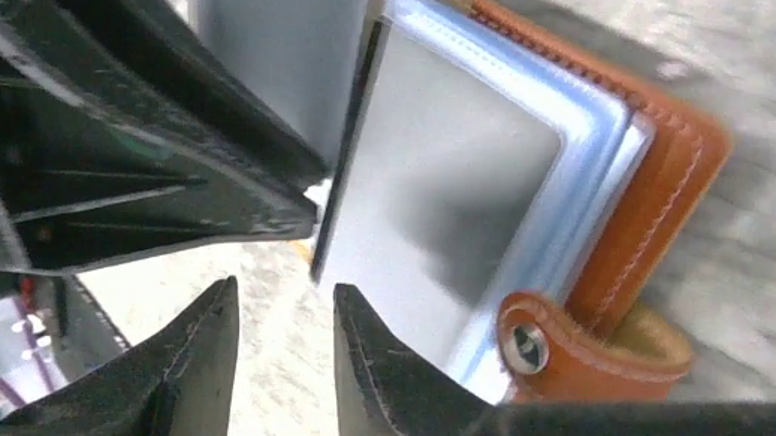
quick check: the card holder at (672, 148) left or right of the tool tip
Right
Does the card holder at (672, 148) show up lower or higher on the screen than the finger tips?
Higher
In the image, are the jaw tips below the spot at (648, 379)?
No
